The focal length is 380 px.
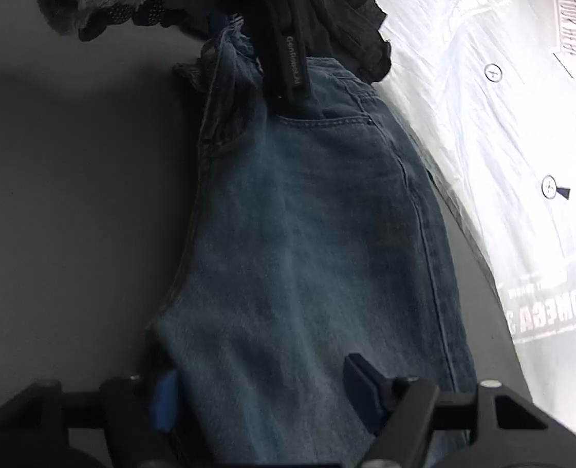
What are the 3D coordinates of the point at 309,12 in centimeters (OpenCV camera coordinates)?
(3.3, -32.3, 49.3)

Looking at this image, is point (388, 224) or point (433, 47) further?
point (433, 47)

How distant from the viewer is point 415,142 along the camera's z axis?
0.613 metres

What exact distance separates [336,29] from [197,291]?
0.507 metres

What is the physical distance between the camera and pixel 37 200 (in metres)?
0.175

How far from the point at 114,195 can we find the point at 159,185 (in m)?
0.034

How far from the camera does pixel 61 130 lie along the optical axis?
0.689 feet

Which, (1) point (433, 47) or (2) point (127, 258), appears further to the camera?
(1) point (433, 47)

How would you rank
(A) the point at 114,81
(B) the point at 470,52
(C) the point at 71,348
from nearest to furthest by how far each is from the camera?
(C) the point at 71,348 → (A) the point at 114,81 → (B) the point at 470,52

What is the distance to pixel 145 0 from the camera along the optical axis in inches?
6.98

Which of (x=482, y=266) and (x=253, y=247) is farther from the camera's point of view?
(x=482, y=266)

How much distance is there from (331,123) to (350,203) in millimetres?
77

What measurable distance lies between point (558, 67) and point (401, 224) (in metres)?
0.368

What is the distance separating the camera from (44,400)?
71mm

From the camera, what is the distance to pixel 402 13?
0.633 m

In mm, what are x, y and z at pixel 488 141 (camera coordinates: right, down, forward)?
(291, -138, 493)

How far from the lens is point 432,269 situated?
0.932ft

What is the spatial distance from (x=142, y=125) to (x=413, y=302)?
238 mm

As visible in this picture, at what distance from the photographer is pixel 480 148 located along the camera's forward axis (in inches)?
19.90

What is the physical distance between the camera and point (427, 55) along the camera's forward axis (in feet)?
1.968

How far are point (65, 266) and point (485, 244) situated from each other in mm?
509

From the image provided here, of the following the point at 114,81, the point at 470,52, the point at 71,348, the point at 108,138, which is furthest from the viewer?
the point at 470,52

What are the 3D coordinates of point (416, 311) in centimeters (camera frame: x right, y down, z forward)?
(9.6, 5.6, 27.1)
